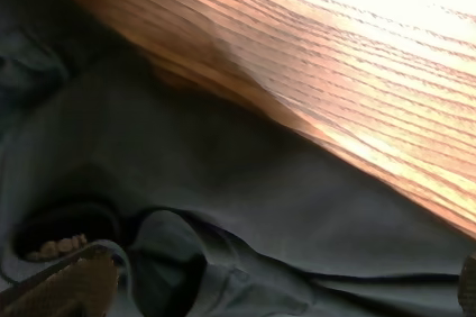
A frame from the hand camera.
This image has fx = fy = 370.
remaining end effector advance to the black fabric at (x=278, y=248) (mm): 102
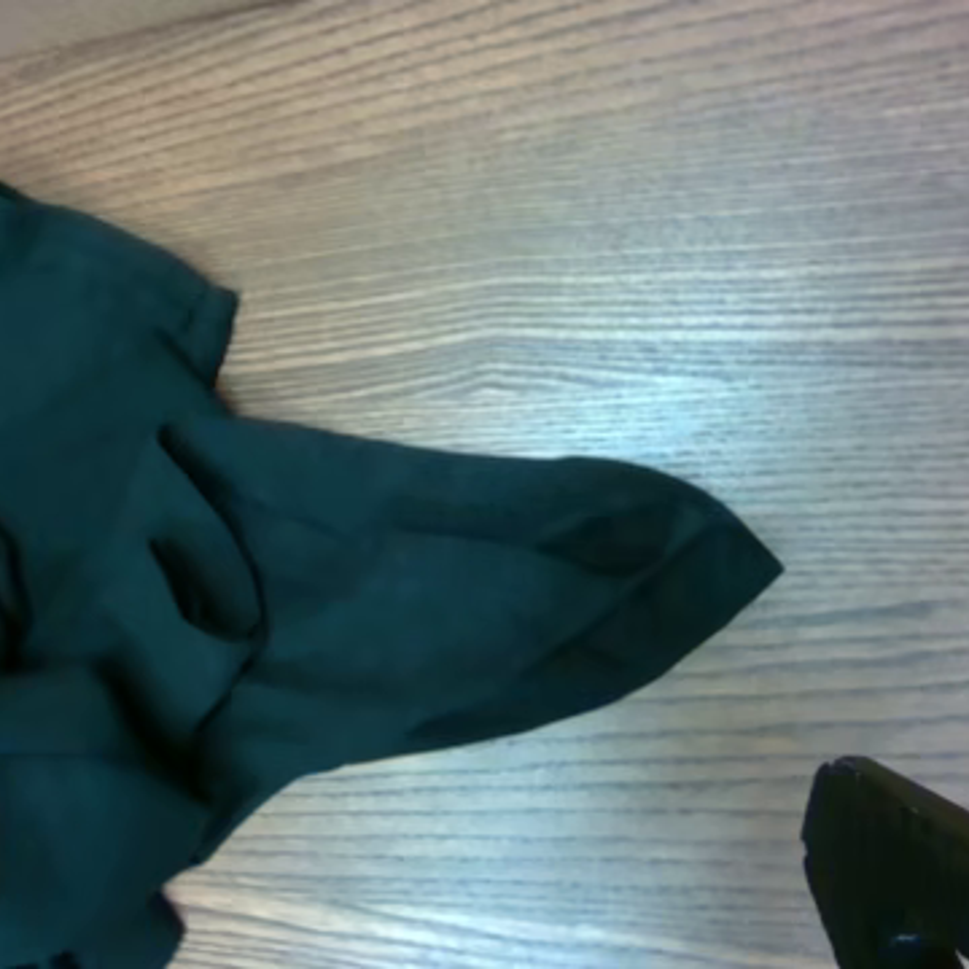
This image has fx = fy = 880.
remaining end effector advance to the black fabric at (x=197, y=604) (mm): 224
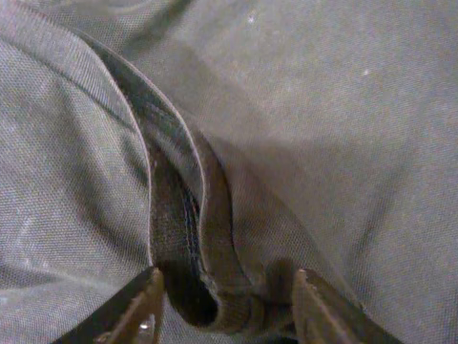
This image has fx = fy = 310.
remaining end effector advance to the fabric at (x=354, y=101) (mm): 69
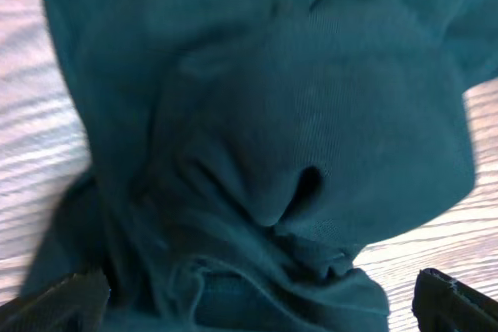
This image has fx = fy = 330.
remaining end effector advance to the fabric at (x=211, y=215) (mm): 54
